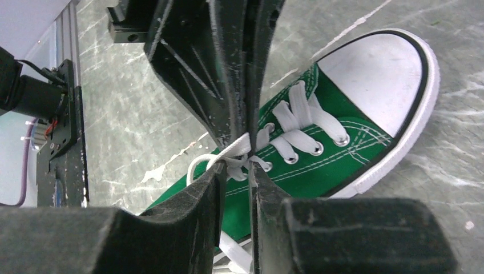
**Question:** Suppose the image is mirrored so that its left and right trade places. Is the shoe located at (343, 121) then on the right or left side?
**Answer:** Left.

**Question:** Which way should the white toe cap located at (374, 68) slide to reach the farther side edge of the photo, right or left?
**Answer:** Left.

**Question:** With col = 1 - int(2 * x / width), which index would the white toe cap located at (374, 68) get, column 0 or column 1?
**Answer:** Column 0.

